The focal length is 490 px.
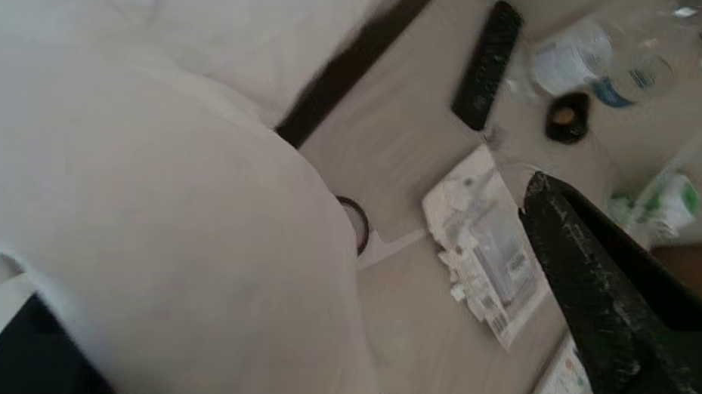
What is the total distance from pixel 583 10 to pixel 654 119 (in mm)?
169

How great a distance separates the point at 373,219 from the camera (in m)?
0.442

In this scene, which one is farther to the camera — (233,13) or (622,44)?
(622,44)

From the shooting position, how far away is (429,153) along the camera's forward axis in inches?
19.65

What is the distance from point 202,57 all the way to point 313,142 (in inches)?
5.29

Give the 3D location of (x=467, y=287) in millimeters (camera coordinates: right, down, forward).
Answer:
(112, 88, 478)

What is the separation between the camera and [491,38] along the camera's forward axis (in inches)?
22.26

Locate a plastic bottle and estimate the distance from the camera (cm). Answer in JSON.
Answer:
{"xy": [596, 55], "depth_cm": 51.6}

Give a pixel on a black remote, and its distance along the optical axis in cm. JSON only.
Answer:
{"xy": [487, 66], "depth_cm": 55.0}

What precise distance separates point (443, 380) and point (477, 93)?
0.296m

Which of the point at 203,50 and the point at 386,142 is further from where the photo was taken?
the point at 386,142

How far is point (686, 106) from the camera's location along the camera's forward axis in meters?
0.586

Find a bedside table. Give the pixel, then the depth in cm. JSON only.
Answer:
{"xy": [407, 123], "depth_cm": 48.9}

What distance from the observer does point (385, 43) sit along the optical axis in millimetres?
502

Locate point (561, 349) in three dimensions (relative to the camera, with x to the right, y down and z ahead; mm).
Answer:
(230, 168, 544)

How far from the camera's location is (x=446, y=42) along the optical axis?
544mm

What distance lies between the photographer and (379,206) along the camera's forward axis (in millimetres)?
448

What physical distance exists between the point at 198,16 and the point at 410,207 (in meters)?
0.259

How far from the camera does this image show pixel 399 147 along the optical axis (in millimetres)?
477
